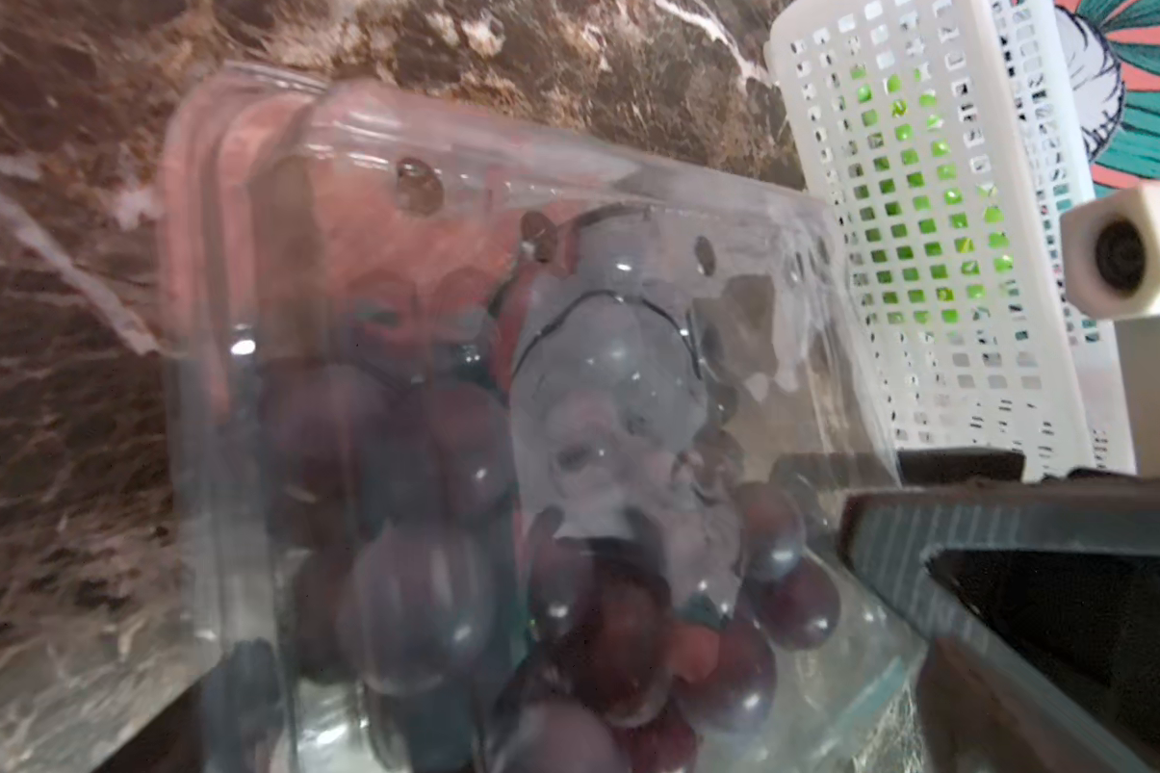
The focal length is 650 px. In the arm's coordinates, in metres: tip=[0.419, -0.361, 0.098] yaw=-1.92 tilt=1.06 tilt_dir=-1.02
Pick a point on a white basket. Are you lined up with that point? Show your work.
White basket: at (915, 49)
Where the gripper would land, going straight down: (343, 615)
Gap right in the image: about 0.189 m
Gap up in the image: about 0.197 m
Image right, in the arm's axes = (cos(yaw), sin(yaw)) = (cos(-1.92), sin(-1.92)) = (-0.342, -0.940)
Image up, in the arm's axes = (-sin(yaw), cos(yaw)) = (0.940, -0.342)
Move = gap right * image right + gap up * image up = 0.189 * (-0.342, -0.940) + 0.197 * (0.940, -0.342) = (0.121, -0.245) m
Target = tip + move = (0.419, -0.361) + (0.121, -0.245) = (0.540, -0.606) m
Distance to move = sqrt(0.121^2 + (-0.245)^2) = 0.273 m
Lined up (within 0.02 m)? 0.273 >= 0.02, so no
